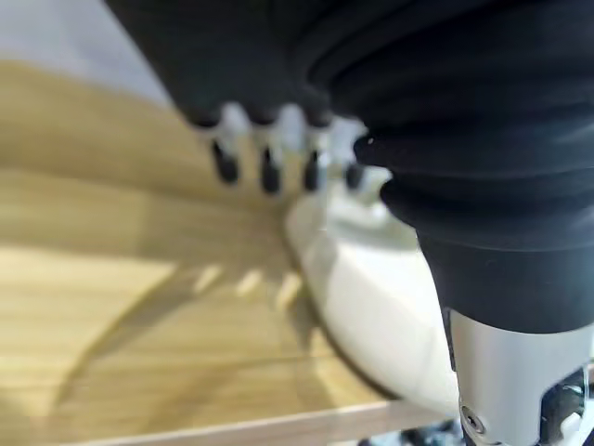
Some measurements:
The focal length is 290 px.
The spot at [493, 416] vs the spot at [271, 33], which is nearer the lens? The spot at [271, 33].
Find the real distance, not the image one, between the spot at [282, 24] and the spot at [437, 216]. ~59mm.
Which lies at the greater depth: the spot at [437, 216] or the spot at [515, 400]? The spot at [515, 400].
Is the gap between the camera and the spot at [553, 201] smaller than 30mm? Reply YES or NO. NO.
